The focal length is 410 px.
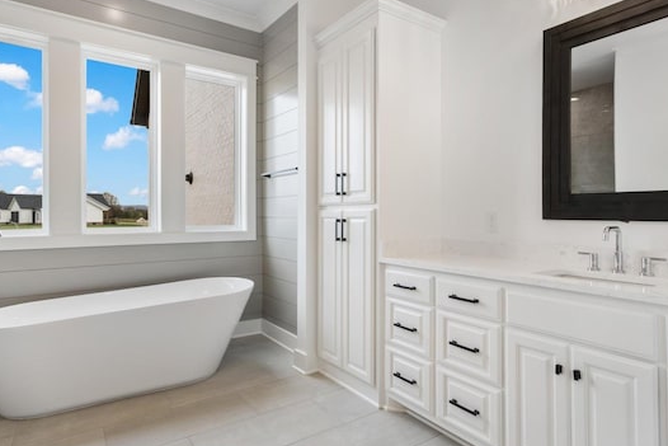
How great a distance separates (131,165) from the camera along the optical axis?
11.4ft

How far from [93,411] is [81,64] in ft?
8.10

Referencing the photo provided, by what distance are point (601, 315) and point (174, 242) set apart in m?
3.10

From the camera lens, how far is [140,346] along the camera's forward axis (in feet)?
8.40

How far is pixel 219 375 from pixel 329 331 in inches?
34.2

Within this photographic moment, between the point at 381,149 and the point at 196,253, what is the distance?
204 cm

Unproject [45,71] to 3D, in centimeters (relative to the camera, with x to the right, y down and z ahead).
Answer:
(-211, -110, 301)

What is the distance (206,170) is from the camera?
3822mm

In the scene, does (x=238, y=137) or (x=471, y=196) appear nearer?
(x=471, y=196)

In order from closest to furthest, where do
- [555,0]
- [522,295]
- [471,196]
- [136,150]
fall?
[522,295] < [555,0] < [471,196] < [136,150]

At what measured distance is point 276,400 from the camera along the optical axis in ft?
8.42

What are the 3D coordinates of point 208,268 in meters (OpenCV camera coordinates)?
(-1.12, 0.41, 3.69)

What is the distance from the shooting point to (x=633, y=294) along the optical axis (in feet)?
4.48

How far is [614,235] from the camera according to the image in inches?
74.8

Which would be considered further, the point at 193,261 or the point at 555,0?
the point at 193,261

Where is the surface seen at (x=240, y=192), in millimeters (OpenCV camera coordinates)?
(-894, -292, 3928)

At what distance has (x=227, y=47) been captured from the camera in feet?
12.3

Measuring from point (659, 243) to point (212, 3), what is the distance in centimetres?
367

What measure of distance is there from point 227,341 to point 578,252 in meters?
2.29

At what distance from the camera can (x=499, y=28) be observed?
93.8 inches

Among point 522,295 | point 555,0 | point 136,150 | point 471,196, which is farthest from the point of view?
point 136,150

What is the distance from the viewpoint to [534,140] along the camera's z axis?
2223 millimetres

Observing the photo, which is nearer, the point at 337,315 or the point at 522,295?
the point at 522,295
